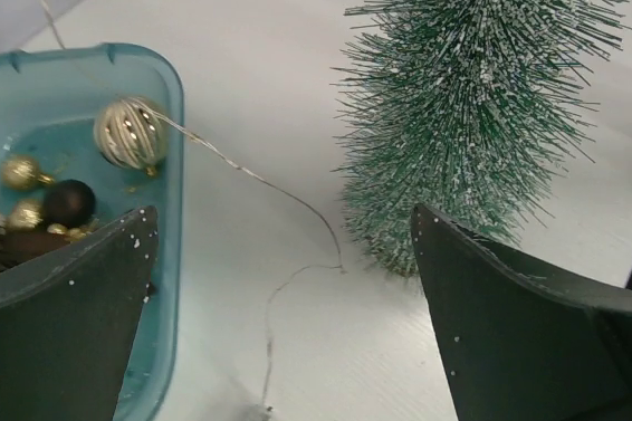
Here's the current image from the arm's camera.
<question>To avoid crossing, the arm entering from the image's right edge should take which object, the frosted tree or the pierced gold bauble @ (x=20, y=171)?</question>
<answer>the frosted tree</answer>
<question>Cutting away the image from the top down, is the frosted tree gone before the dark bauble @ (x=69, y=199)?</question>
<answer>yes</answer>
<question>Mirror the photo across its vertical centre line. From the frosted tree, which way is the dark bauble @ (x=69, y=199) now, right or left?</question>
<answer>right</answer>
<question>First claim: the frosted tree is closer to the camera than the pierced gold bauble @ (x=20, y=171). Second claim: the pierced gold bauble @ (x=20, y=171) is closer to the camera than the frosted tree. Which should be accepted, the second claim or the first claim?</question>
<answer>the first claim</answer>
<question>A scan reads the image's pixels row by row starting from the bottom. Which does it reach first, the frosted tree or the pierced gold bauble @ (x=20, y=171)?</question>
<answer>the pierced gold bauble</answer>
